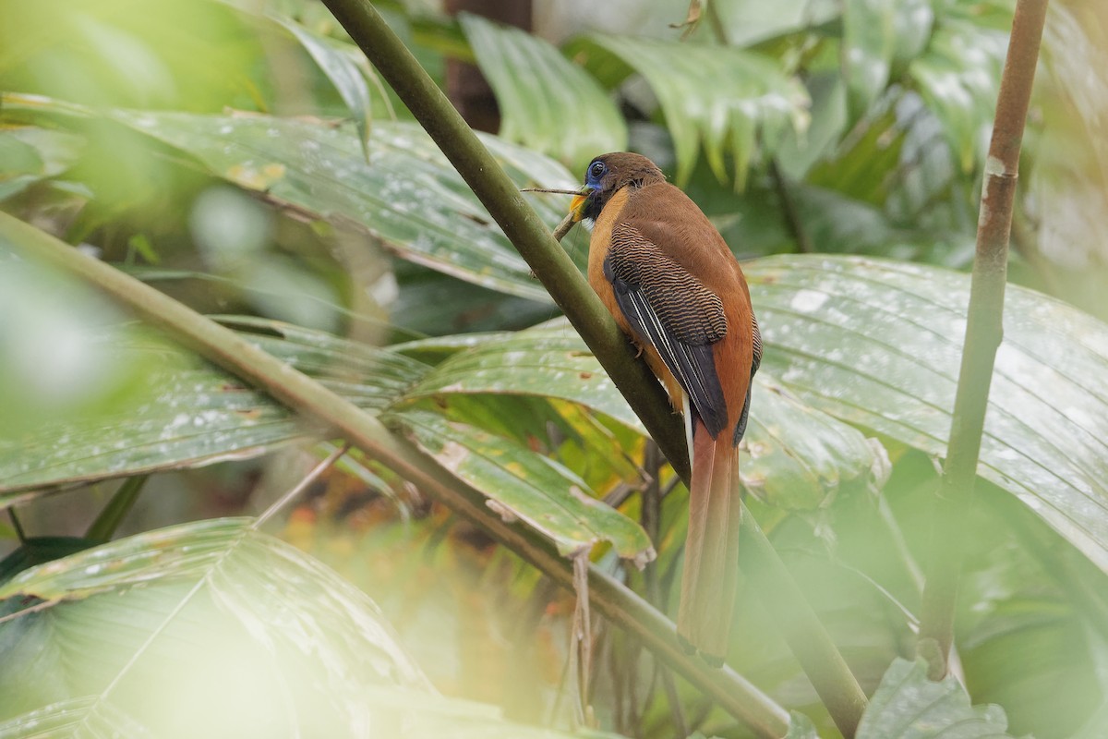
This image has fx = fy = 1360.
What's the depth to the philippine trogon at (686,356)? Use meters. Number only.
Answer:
0.696
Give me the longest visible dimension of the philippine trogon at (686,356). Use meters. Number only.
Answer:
0.265
